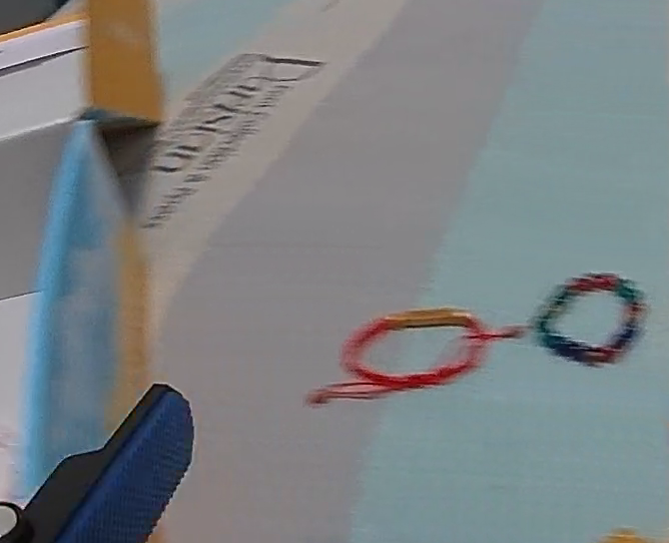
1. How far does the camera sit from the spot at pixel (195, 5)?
It's about 28.8 inches away.
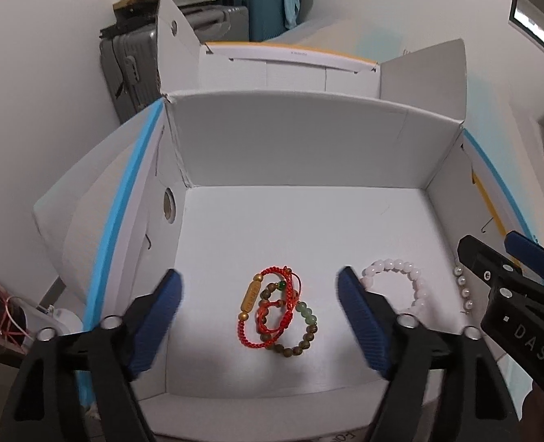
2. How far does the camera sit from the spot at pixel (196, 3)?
It's about 19.9 inches away.
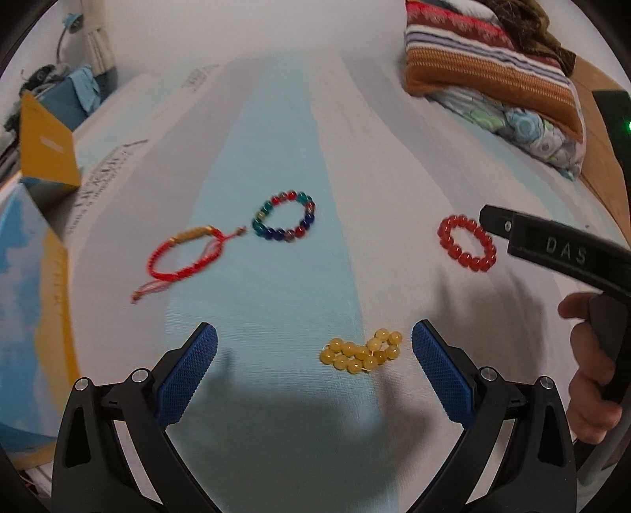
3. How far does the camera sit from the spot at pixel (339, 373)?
It's about 6.0 inches away.
